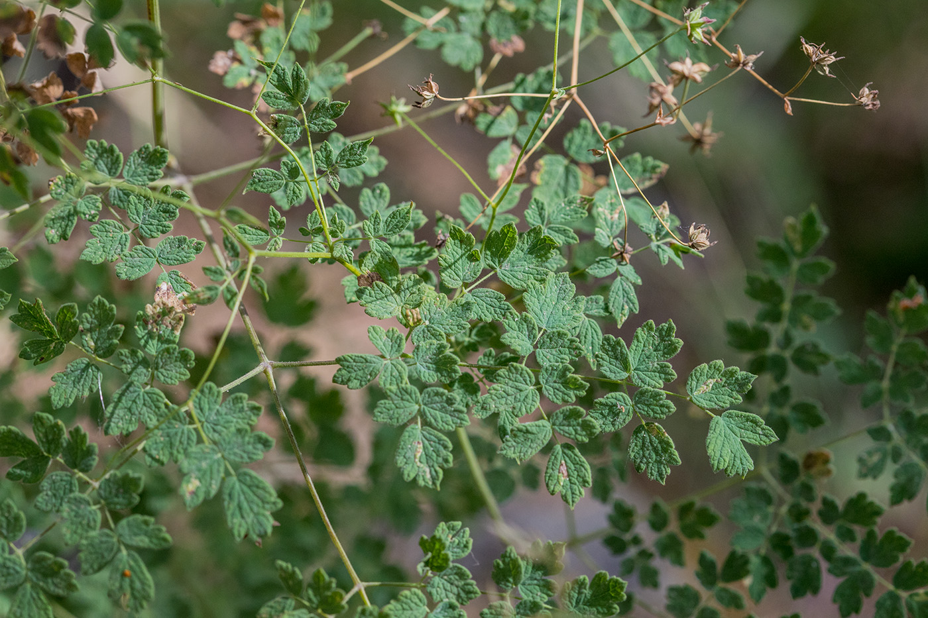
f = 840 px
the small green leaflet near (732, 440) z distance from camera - 17 centimeters
